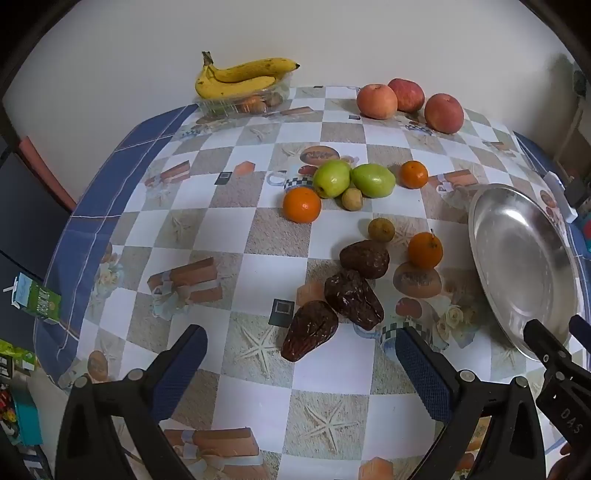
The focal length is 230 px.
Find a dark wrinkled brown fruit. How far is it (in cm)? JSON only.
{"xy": [314, 324], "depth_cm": 16.5}
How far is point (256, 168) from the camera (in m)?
0.289
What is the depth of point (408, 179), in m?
0.235
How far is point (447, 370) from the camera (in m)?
0.065
